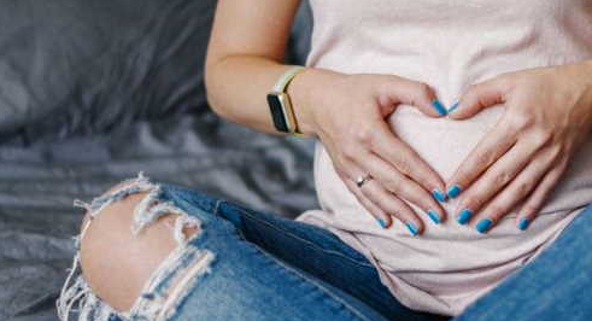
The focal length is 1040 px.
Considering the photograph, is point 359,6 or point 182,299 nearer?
point 182,299

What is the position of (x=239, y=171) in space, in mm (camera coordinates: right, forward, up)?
(-87, 1613, -18)

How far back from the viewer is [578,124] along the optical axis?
0.91 metres

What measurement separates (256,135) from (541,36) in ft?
2.87

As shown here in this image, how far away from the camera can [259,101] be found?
3.66 ft

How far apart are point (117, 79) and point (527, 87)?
102 centimetres

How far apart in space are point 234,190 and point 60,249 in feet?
1.01

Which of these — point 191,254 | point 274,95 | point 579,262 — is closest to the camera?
point 579,262

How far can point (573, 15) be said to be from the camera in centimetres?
98

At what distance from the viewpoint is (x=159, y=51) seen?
182cm

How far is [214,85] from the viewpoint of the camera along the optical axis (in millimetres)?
1187

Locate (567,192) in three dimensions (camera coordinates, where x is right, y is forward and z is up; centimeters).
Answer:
(25, 95, -3)

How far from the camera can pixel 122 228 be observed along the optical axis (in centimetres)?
94

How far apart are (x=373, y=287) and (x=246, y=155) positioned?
2.39ft

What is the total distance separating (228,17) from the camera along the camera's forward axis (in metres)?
1.21

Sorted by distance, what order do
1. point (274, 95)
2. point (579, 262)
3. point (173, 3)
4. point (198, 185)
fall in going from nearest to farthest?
point (579, 262)
point (274, 95)
point (198, 185)
point (173, 3)

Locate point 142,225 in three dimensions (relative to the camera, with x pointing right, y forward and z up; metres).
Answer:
(-0.13, 0.92, -0.06)

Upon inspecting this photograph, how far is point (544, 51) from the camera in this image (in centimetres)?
97

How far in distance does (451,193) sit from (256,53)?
364 mm

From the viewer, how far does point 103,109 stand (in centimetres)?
178

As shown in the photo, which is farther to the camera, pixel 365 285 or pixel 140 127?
pixel 140 127

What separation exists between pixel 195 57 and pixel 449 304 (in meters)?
1.01

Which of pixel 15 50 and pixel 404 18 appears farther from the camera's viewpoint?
pixel 15 50
